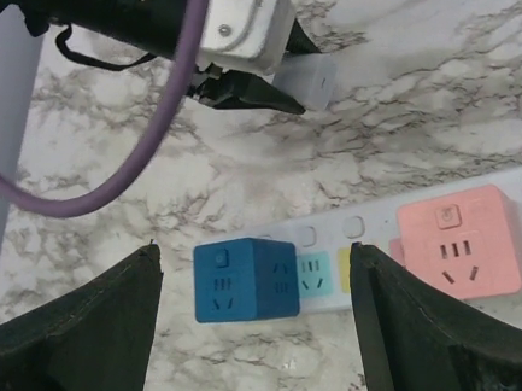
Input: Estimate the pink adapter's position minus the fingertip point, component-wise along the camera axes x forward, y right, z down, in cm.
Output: (11.2, 10.8, 0.5)
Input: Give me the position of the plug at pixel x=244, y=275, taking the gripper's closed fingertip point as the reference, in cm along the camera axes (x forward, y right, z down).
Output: (19.0, -1.7, 3.8)
